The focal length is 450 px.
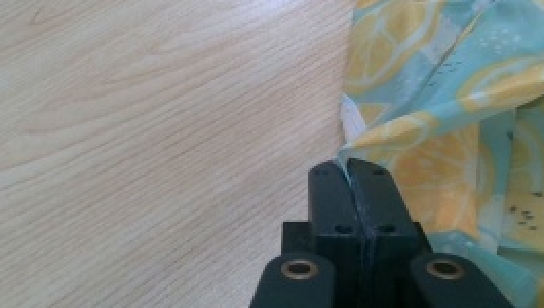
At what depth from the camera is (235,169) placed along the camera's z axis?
148 mm

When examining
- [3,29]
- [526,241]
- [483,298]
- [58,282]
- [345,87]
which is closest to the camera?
[483,298]

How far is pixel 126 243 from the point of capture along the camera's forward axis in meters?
0.138

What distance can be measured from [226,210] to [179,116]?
42 millimetres

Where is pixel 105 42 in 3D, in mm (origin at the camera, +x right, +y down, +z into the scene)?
(-66, -45, 184)

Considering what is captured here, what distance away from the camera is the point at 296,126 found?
0.154 metres

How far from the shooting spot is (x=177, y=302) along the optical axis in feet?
0.418

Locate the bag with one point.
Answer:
[522,101]

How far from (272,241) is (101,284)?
5.2cm

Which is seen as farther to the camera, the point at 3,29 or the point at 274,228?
the point at 3,29

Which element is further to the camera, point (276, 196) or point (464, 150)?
point (276, 196)

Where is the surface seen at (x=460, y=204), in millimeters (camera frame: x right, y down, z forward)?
(48, 13, 111)

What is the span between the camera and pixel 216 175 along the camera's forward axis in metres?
0.147

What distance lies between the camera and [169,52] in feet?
0.583

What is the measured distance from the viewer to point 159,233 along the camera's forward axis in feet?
0.456

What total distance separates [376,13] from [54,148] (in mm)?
126

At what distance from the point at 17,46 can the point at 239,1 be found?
9.1 cm

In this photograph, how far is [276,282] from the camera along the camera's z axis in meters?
0.069
